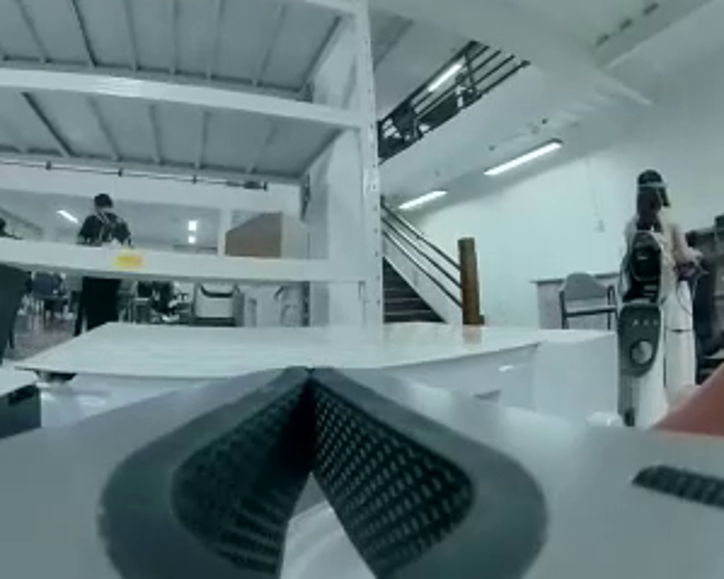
the surface at (487, 59) ↔ the surface at (456, 216) distance: 8.1 feet
depth at the surface at (582, 352): 0.9 feet
distant one of the surface at (579, 260), the surface at (456, 216): The surface at (456, 216)
farther item, the surface at (487, 59) vs the surface at (141, 71): The surface at (487, 59)
farther of the surface at (613, 243) and the surface at (238, 115): The surface at (613, 243)
true distance the surface at (238, 115) to the surface at (579, 260): 14.1 feet
est. distance the surface at (613, 243) to the surface at (141, 71): 14.8 feet
